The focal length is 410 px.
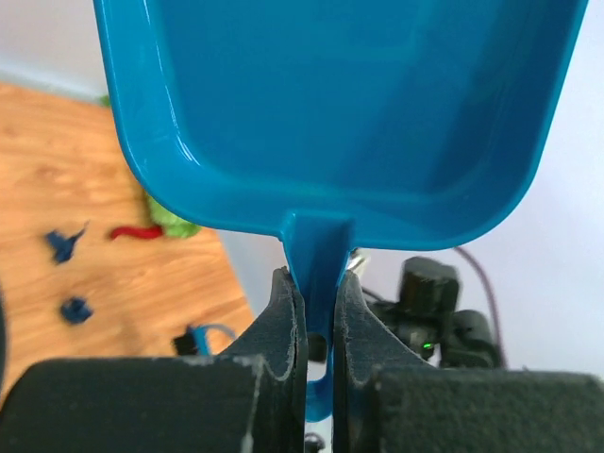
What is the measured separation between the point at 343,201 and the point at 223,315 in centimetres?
76.8

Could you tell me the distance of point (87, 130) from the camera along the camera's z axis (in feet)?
2.473

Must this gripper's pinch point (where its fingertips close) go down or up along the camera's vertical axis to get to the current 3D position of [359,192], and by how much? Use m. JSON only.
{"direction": "up", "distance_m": 0.030}

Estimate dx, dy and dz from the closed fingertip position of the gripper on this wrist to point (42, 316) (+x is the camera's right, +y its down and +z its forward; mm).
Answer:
(-339, 97, 388)

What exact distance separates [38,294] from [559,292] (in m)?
0.914

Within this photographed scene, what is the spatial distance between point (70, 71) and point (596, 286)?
3.520 ft

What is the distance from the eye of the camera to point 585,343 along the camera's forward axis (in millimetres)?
815

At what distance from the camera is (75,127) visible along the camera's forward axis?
2.405ft

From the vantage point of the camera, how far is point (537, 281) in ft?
2.661

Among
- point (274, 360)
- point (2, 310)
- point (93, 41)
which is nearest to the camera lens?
point (274, 360)

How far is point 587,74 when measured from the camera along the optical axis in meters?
0.727

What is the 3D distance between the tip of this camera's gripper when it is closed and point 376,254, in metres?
0.767

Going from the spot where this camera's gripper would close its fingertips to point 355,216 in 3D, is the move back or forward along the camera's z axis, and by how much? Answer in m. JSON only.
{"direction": "back", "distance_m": 0.023}

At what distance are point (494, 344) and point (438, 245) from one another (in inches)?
16.49

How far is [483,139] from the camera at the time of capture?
118 mm

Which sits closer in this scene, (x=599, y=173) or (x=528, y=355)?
(x=599, y=173)

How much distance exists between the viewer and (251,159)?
134 mm

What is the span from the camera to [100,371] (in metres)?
0.033

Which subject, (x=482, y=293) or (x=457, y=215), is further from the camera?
(x=482, y=293)

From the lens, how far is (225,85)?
0.123m

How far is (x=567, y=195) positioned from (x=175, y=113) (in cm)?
85.4

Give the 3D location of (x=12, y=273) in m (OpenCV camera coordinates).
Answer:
(-0.363, 0.059, 0.529)

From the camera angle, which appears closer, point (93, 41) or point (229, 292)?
point (93, 41)

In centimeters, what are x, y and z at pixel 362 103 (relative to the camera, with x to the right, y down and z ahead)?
(1.8, -3.6, 11.9)

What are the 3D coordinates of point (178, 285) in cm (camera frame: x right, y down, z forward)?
(-23.1, 11.2, 78.1)

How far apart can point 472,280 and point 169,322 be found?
60.3cm

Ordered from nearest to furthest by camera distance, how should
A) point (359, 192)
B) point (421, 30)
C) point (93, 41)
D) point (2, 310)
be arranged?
1. point (421, 30)
2. point (359, 192)
3. point (2, 310)
4. point (93, 41)
